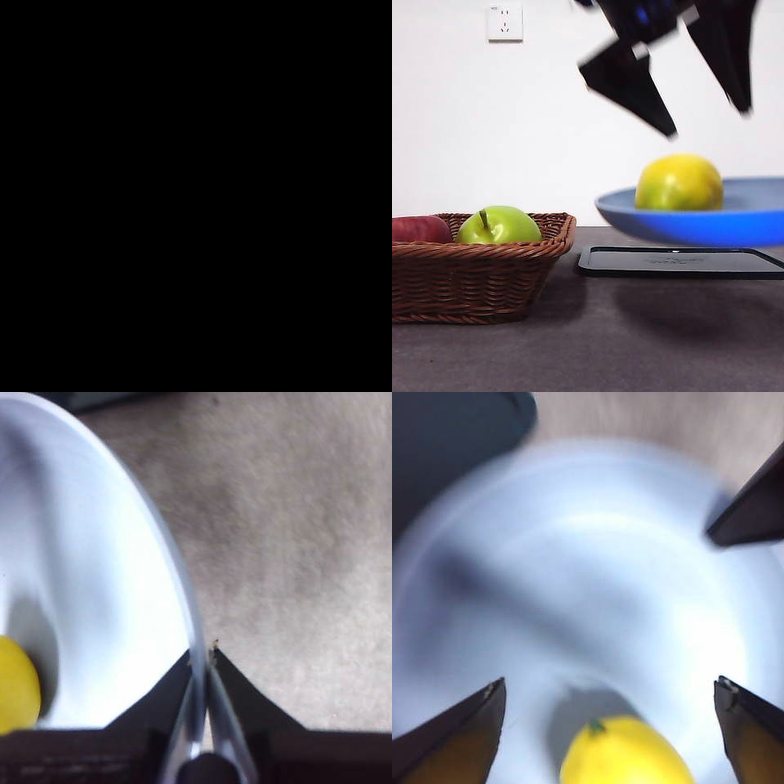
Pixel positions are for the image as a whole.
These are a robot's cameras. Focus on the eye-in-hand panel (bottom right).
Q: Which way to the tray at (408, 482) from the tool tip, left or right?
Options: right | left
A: left
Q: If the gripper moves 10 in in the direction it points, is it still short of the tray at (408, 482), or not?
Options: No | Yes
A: No
